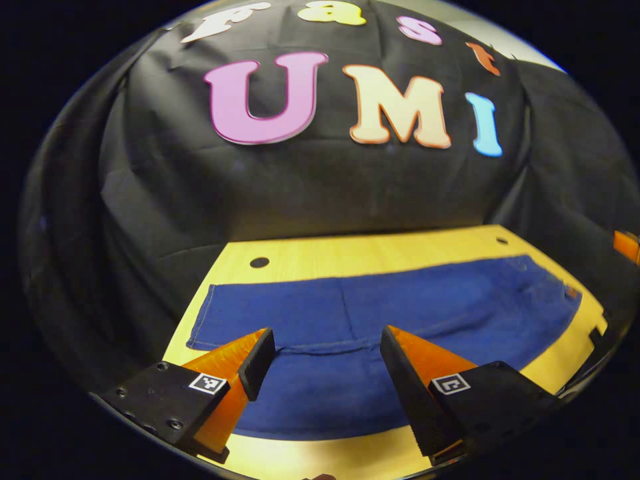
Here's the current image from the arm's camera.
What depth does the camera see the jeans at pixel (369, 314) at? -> Roughly 36.3 centimeters.
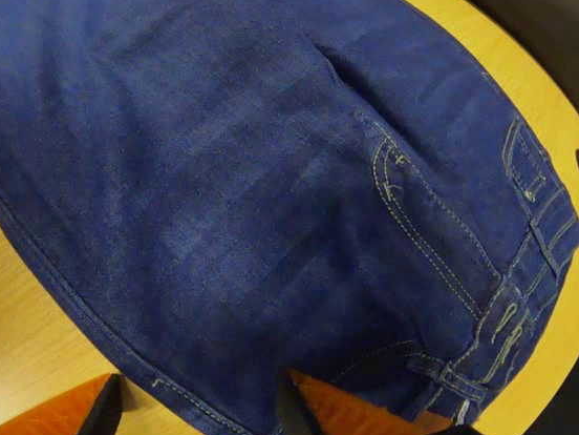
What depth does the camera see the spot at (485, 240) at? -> Roughly 16.7 centimeters.
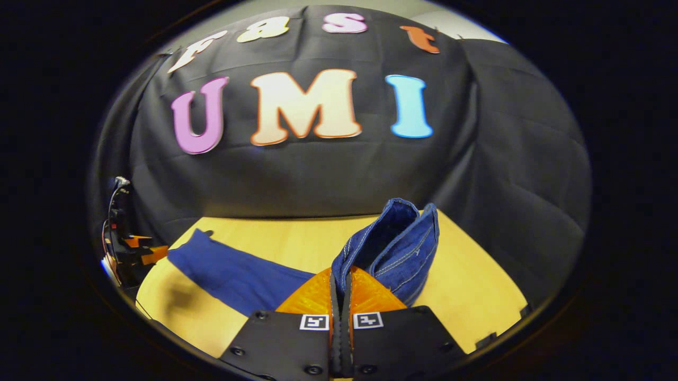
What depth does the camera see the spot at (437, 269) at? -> Roughly 34.2 centimeters.
